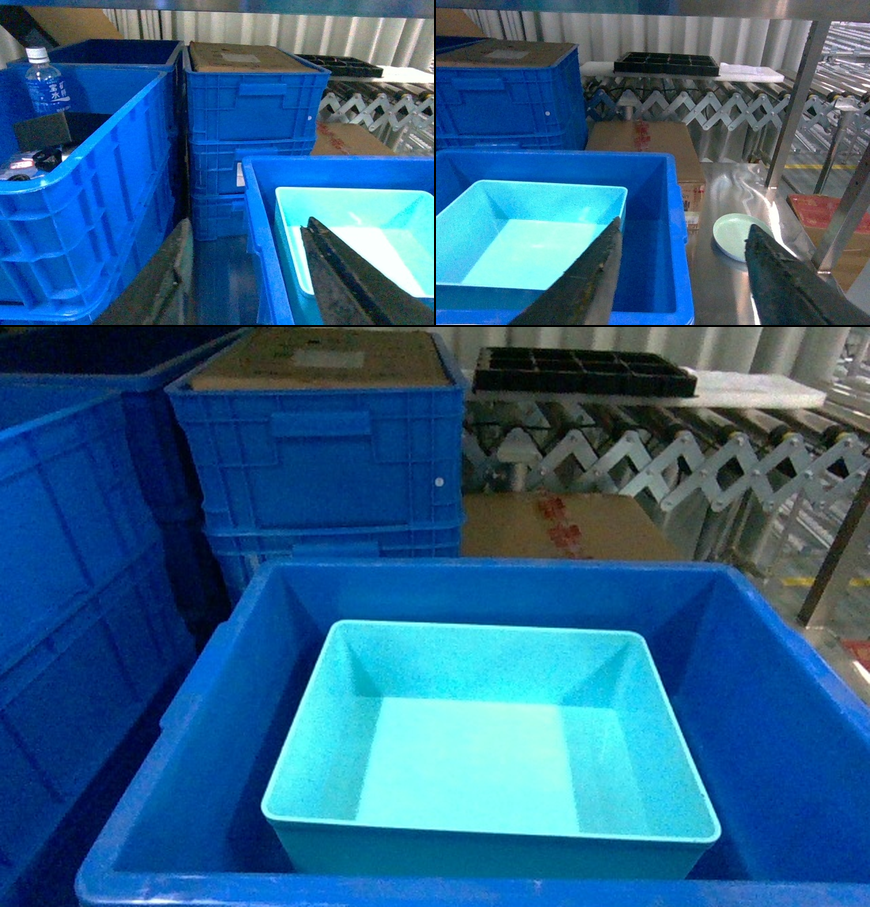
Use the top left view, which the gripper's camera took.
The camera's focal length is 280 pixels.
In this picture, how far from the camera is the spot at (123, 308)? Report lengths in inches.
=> ~2.5 inches
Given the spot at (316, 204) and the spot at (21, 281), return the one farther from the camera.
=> the spot at (316, 204)
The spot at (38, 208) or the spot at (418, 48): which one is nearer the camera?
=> the spot at (38, 208)
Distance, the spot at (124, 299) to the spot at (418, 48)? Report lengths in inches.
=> ~87.0 inches
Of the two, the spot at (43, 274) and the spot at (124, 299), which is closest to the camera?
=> the spot at (124, 299)
